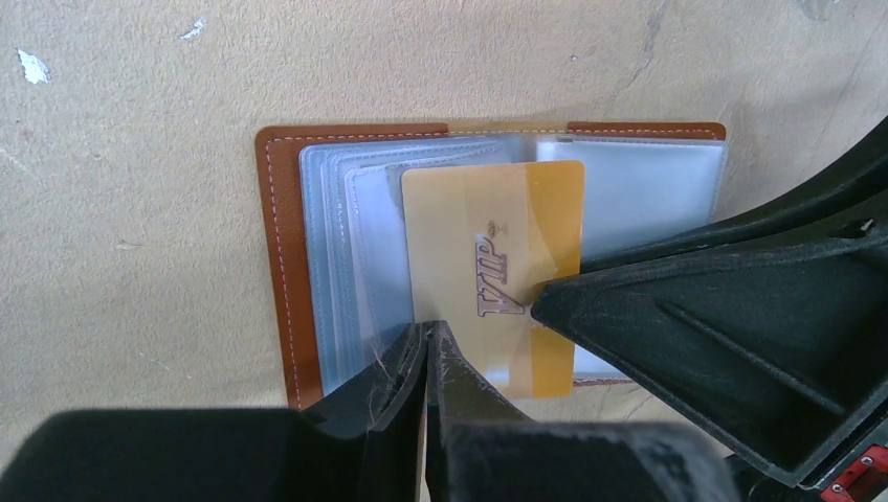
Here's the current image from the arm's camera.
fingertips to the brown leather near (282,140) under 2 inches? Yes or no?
No.
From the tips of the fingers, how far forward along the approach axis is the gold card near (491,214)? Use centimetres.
About 2.0 centimetres along the axis.
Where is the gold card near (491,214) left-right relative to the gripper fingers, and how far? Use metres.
About 0.020 metres right, I think.
